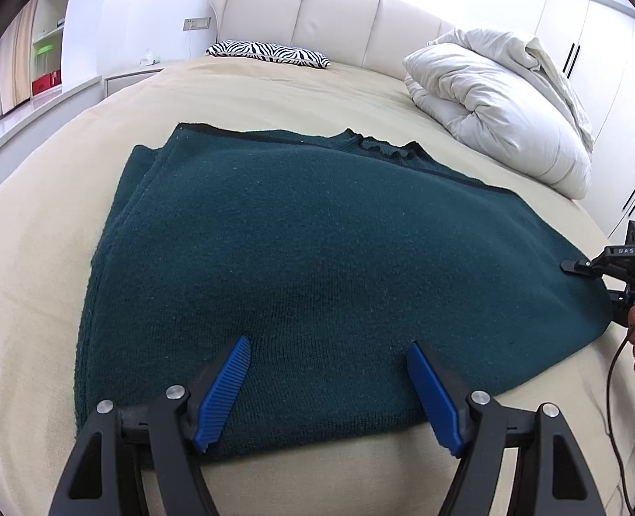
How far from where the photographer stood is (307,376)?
0.331 ft

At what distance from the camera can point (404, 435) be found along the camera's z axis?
0.302 ft

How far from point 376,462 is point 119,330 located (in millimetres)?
120

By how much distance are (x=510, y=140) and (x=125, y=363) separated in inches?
27.64

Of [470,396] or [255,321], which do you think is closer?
[470,396]

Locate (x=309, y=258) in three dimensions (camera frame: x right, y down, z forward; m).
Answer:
(-0.004, 0.000, 0.131)

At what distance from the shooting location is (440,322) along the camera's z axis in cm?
12.9

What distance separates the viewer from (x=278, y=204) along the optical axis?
151mm

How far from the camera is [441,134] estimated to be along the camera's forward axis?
1.747ft

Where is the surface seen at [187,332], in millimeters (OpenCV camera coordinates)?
(-53, 30, 99)

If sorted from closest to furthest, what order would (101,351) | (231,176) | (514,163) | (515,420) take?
1. (515,420)
2. (101,351)
3. (231,176)
4. (514,163)

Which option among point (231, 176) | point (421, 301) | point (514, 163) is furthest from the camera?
point (514, 163)

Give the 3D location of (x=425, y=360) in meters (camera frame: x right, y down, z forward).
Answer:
(0.041, 0.038, 0.091)

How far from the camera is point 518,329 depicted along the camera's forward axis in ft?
0.46

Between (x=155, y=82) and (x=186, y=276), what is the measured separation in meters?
0.60

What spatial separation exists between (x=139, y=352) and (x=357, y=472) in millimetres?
99

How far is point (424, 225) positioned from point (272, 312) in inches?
4.44

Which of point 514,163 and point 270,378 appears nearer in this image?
point 270,378

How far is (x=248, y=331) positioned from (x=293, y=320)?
0.02 metres

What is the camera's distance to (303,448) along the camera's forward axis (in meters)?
0.08

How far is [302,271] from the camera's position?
12.6 cm

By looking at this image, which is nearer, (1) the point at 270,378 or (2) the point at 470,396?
(2) the point at 470,396

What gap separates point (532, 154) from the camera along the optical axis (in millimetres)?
466
